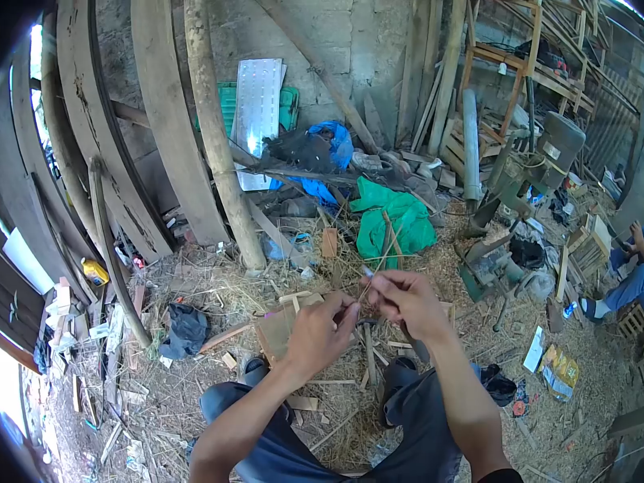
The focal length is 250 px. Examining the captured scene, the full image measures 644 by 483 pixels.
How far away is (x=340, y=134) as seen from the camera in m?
1.26

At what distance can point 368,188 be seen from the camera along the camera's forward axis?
940 mm

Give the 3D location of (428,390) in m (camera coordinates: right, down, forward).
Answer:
(0.182, 0.261, 0.348)

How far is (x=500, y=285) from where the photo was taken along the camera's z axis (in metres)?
0.71

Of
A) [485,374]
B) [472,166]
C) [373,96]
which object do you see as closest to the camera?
[485,374]

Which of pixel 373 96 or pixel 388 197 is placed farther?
pixel 373 96

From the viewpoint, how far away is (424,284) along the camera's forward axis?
0.31 m

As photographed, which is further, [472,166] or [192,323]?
[472,166]

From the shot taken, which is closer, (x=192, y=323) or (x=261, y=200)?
(x=192, y=323)

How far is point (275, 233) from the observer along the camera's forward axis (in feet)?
3.12

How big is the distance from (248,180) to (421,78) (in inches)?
46.86

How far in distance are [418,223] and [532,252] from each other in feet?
1.88

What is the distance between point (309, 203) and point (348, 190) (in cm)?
18.7

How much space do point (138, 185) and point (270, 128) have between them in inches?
26.64

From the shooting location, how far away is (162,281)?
0.99 meters

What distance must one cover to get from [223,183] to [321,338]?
672 millimetres

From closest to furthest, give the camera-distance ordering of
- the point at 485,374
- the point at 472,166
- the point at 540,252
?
the point at 485,374
the point at 540,252
the point at 472,166

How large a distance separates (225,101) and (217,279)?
872mm

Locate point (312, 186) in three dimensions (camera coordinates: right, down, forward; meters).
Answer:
(-0.042, -0.237, 1.064)

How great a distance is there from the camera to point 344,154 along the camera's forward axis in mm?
1183

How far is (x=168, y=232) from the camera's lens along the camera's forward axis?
1.09m

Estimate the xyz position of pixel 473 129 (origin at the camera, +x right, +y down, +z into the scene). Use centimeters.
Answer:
(81.1, -62.1, 106.8)

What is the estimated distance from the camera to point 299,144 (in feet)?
3.25
